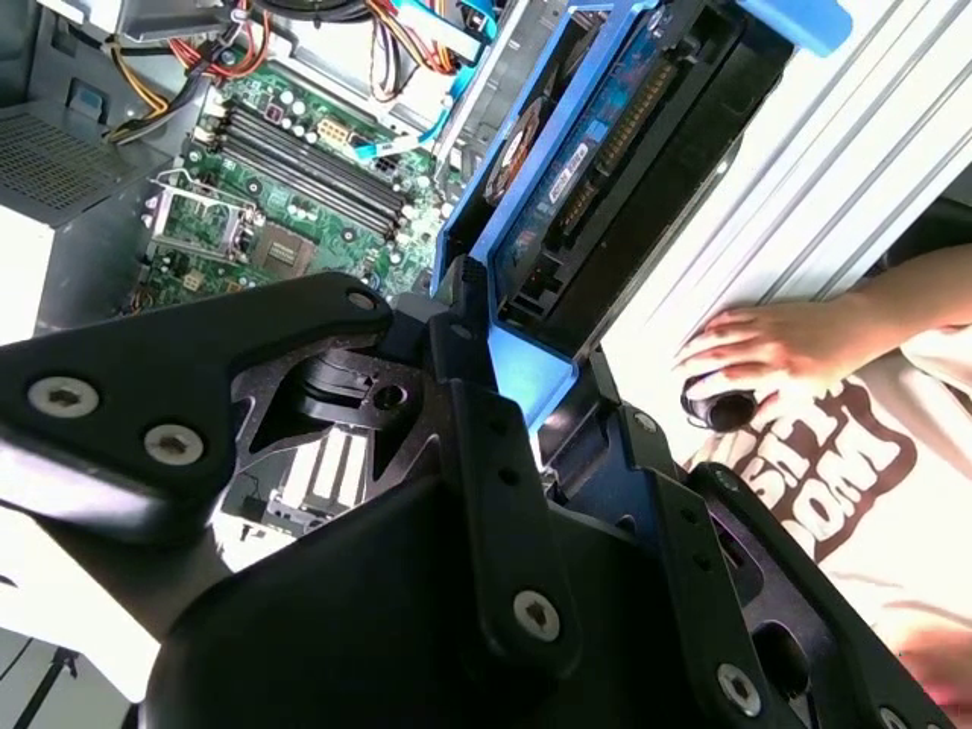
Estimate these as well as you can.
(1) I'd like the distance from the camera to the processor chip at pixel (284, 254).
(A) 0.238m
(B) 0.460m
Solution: B
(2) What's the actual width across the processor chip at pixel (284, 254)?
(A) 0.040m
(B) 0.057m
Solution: A
